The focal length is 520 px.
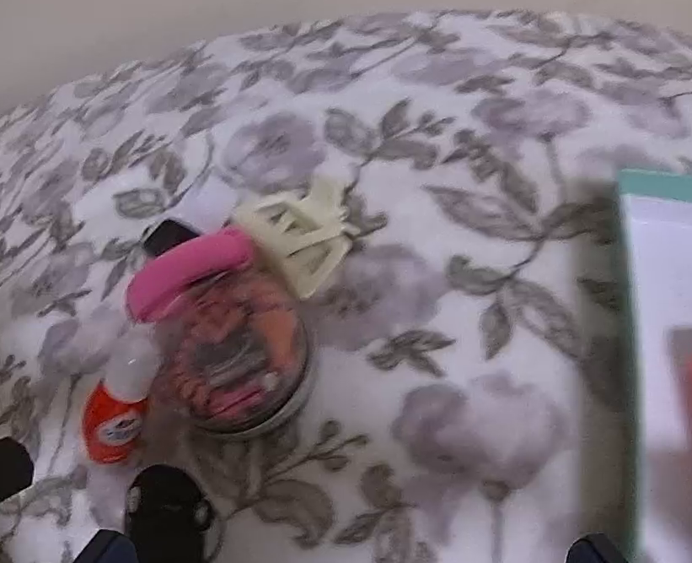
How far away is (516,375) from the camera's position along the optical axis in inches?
7.57

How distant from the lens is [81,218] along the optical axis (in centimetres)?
32.8

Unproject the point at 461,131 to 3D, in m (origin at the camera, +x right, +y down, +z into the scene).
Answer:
(0.065, -0.087, 0.284)

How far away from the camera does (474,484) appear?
0.171 meters

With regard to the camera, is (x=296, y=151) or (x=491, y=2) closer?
(x=296, y=151)

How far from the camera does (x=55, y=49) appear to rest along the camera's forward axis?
495 mm

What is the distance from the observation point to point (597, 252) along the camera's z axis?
0.218m

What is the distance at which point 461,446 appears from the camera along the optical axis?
7.10 inches

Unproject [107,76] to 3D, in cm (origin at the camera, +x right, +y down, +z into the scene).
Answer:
(-24.5, -22.6, 47.7)

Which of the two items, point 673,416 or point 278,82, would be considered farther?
point 278,82

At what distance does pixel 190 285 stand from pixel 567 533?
177 mm

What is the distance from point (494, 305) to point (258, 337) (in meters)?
0.098

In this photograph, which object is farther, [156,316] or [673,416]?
[156,316]

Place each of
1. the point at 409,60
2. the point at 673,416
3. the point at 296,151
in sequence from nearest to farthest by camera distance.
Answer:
the point at 673,416 < the point at 296,151 < the point at 409,60

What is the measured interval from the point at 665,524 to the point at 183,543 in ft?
0.573

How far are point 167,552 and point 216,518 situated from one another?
0.096ft

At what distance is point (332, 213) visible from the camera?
0.236 metres

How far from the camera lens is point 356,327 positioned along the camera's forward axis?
0.221 m

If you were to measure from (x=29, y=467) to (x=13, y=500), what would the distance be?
10.5 centimetres

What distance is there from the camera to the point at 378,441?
0.620ft

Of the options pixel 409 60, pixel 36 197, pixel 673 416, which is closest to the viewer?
pixel 673 416

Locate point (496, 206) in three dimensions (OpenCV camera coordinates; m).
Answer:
(0.072, -0.038, 0.245)

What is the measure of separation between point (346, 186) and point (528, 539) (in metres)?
0.194
